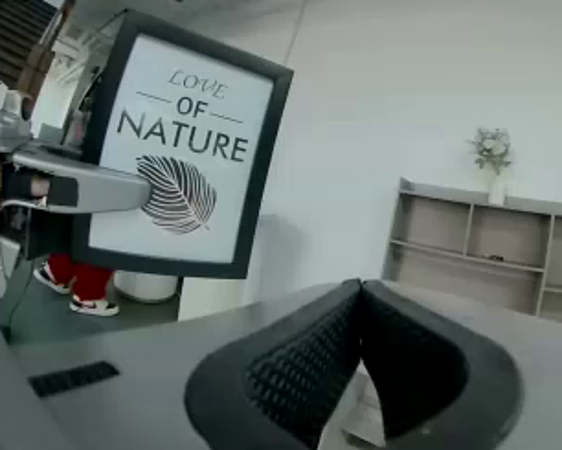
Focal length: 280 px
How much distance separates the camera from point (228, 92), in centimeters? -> I'd say 20.9 cm.
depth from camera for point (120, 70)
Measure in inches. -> Its depth is about 7.1 in.
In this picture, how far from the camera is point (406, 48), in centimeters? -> The camera is 119.6 cm from point (406, 48).
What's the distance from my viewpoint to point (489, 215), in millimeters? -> About 966 mm from the camera.
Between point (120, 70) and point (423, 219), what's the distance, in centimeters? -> About 125.2 cm apart.
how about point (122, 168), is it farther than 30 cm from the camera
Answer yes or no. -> No.
